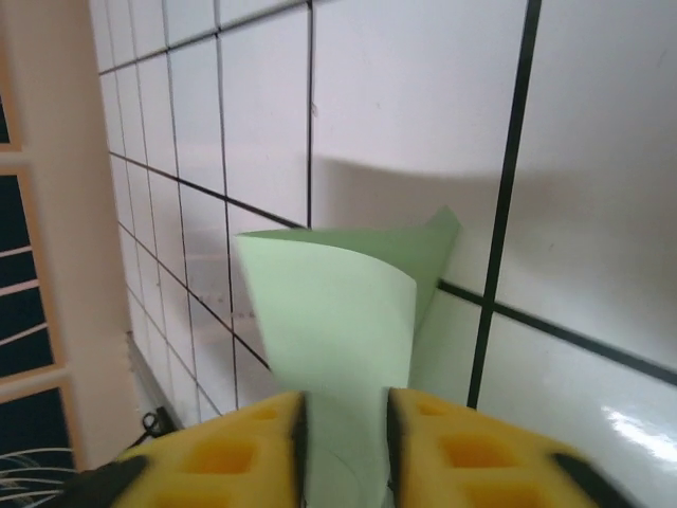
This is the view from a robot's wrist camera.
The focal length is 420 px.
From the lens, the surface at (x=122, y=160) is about 52.1 cm away.
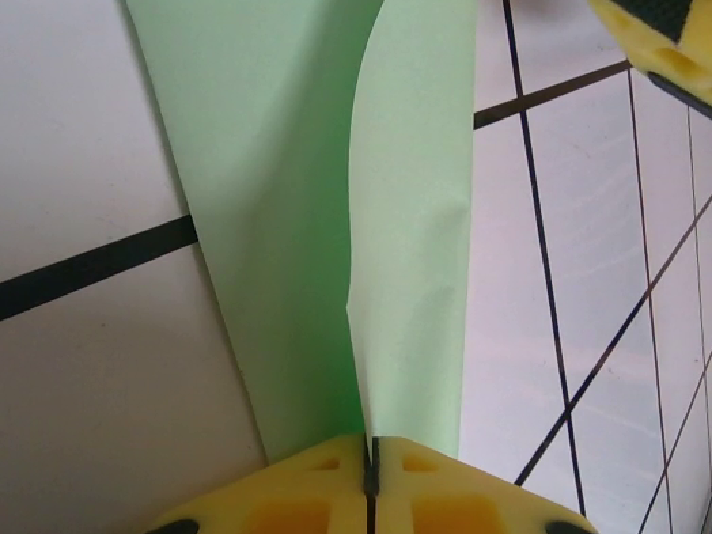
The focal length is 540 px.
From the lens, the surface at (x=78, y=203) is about 6.6 cm away.
